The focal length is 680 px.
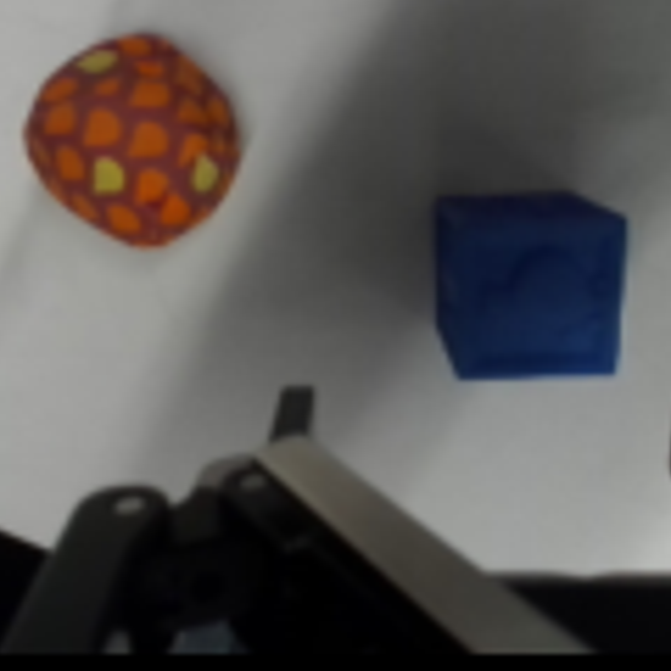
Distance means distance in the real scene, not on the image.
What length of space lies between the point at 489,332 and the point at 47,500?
21.2 cm

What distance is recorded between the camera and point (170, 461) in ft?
0.998

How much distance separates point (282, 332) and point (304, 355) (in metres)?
0.014

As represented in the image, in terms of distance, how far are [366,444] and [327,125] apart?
13.8 centimetres

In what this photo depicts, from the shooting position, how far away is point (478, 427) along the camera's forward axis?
300 millimetres

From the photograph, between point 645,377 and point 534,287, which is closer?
point 534,287

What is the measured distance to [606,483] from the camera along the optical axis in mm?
309

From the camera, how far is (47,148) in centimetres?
21.1

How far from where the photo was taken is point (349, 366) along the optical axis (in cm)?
28.9

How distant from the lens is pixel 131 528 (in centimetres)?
9.7

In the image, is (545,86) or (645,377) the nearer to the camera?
(545,86)

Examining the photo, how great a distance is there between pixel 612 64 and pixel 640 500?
0.194 m

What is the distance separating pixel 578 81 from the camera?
0.819ft

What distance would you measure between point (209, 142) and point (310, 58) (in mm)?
62

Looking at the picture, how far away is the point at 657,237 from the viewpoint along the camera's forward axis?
0.270 m

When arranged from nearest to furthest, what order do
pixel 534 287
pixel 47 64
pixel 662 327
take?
pixel 534 287 → pixel 47 64 → pixel 662 327

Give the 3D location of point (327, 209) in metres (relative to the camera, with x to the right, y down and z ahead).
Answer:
(-0.003, -0.050, 0.266)

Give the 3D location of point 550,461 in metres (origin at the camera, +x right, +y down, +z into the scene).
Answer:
(0.098, 0.057, 0.305)

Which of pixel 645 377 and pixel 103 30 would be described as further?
pixel 645 377

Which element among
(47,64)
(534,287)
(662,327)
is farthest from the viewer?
(662,327)

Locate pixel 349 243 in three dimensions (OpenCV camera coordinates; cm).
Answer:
(0.6, -3.7, 27.1)

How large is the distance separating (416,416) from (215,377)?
0.089 metres

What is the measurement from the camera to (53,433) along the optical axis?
0.982 ft
